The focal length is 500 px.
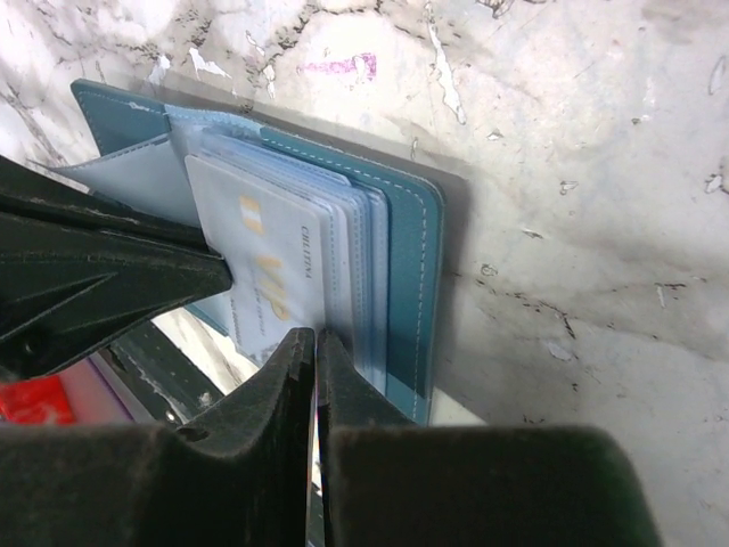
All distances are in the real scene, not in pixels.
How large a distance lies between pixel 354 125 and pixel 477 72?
0.117 feet

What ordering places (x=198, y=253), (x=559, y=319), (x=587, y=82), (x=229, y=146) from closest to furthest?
(x=587, y=82) → (x=559, y=319) → (x=229, y=146) → (x=198, y=253)

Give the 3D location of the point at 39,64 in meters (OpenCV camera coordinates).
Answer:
(-0.166, -0.107, 0.241)

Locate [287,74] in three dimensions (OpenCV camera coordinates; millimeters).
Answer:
(-20, -52, 129)

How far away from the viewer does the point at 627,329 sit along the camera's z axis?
0.099 metres

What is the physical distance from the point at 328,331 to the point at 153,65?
11.5cm

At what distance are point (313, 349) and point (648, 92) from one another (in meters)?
0.093

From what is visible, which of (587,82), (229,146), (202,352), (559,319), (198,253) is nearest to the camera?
(587,82)

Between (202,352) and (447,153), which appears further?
(202,352)

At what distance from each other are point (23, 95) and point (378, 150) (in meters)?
0.272

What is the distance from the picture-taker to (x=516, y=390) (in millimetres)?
124

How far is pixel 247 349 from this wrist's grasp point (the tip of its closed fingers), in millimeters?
52

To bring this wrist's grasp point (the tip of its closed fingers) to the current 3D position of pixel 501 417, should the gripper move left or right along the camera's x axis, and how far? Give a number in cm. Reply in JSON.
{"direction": "right", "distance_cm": 5.0}

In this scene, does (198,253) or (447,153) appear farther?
(198,253)

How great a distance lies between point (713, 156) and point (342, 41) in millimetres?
77

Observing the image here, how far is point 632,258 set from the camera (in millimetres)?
92

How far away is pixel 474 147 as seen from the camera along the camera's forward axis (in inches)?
4.07

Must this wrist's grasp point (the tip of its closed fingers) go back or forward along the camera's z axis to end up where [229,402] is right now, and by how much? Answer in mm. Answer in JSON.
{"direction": "back", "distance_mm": 61}

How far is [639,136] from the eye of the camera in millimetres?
83

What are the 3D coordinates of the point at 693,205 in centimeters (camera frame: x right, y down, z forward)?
(5.3, -1.1, 8.3)

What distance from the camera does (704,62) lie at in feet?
0.242

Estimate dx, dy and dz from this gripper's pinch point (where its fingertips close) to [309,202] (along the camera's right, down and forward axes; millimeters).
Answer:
(1, -37, -25)

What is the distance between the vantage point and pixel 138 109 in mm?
162

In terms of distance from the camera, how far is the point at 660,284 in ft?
0.299

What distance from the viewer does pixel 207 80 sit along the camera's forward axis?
0.153 metres

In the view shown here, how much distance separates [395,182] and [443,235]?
1.7cm

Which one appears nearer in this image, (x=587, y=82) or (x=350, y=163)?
(x=587, y=82)
